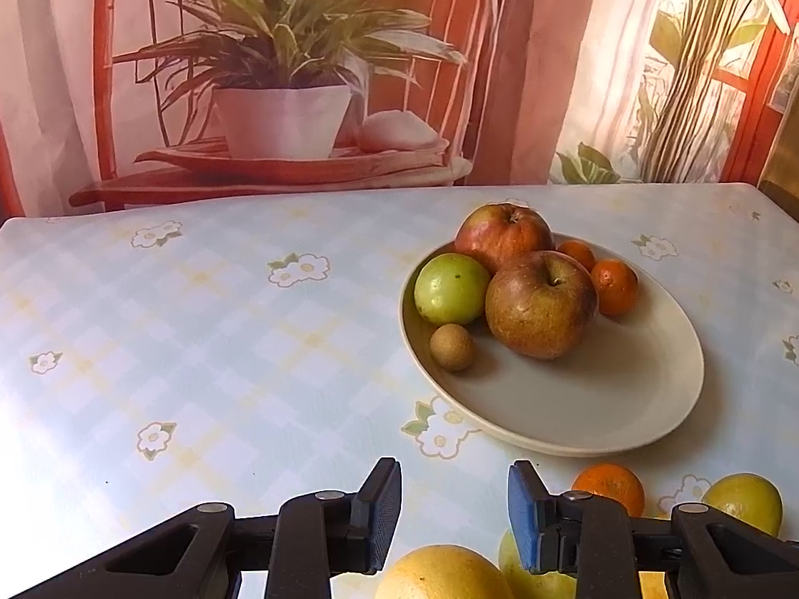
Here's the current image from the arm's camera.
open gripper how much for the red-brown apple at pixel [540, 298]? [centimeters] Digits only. 5.9
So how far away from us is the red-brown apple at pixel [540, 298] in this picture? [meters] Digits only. 0.288
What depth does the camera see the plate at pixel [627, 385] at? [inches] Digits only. 12.9
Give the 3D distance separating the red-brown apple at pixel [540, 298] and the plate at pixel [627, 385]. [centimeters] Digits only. 9.0
